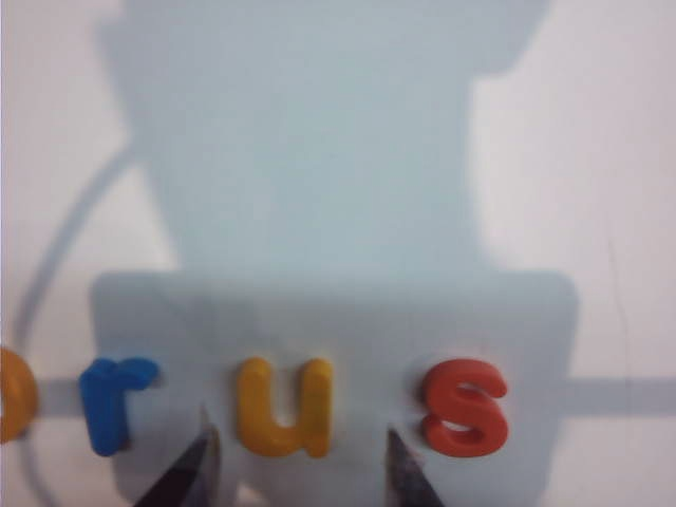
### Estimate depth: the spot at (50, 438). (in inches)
Approximately 4.7 inches.

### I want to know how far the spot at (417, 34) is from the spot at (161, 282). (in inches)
Approximately 3.0 inches.

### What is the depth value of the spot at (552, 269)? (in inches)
Approximately 4.3 inches.

